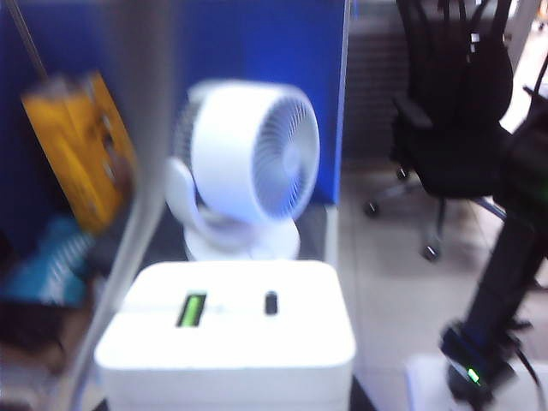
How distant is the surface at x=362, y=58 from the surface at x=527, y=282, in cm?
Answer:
192.9 centimeters
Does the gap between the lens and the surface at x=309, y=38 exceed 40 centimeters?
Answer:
yes
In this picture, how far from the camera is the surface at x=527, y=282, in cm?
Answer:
35.7 centimeters
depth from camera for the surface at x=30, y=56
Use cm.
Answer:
74.1 centimeters
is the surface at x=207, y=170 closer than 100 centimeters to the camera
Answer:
yes
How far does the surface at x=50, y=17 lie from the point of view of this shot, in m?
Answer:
0.701 meters
